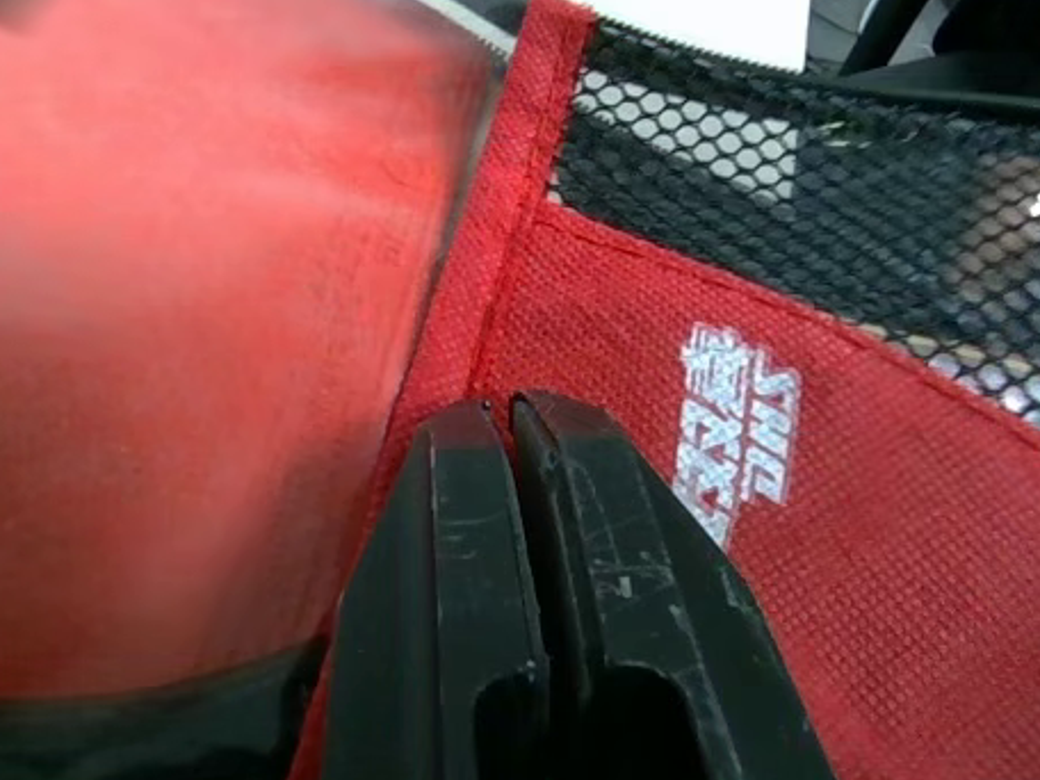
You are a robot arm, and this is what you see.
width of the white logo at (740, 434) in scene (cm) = 1.5
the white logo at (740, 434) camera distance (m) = 0.113
